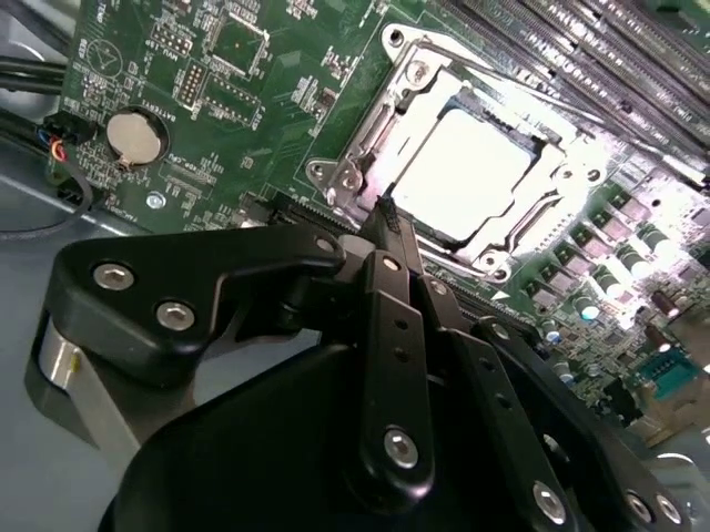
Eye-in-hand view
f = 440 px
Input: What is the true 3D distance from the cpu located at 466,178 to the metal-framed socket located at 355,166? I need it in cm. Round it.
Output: Roughly 4 cm
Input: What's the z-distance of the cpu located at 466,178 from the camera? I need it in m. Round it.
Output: Roughly 0.17 m
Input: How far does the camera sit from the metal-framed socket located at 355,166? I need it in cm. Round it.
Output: Roughly 17 cm
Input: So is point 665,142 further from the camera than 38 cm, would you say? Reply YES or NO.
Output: NO
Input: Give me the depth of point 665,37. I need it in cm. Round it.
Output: Roughly 15 cm
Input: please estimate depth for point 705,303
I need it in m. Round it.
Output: Roughly 0.21 m
